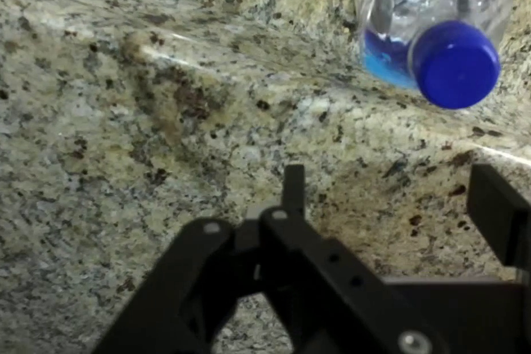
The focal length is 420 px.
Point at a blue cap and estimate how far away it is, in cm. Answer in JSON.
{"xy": [455, 60], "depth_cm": 15.7}
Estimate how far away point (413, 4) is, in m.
0.18
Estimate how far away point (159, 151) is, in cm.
26.0
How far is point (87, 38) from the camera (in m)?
0.22
